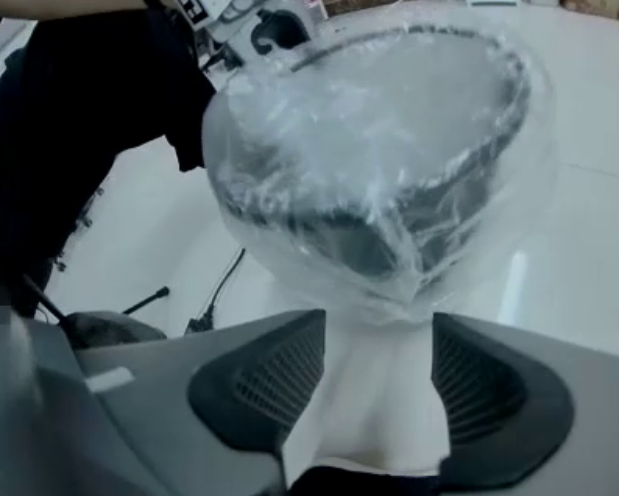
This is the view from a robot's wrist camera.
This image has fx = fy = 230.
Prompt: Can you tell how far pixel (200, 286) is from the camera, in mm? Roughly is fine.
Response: 556 mm.

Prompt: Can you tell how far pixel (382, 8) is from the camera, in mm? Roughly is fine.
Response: 1085 mm.

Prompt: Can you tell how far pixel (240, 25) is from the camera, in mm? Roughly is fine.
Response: 194 mm.

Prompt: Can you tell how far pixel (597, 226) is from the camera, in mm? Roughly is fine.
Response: 184 mm.

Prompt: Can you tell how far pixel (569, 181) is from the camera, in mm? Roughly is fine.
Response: 226 mm.

